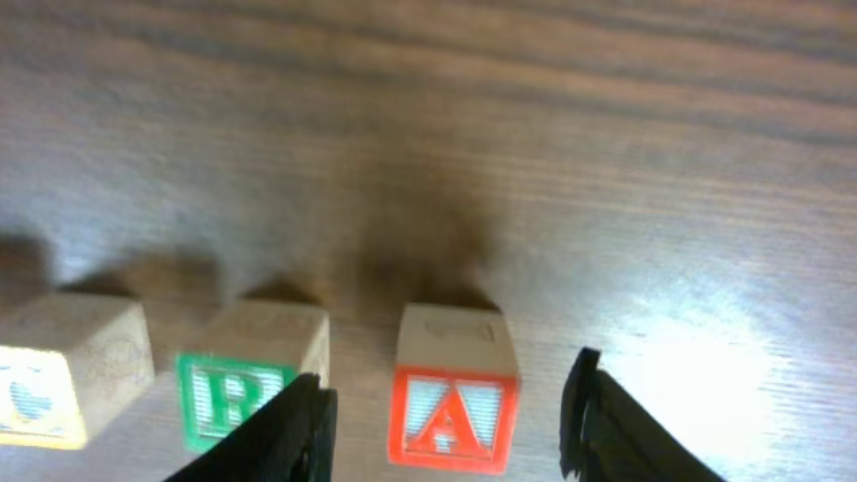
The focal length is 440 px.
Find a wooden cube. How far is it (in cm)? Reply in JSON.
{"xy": [75, 350], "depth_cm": 11.1}
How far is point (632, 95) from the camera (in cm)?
11.0
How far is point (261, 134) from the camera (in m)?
0.117
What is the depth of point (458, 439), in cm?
10.8
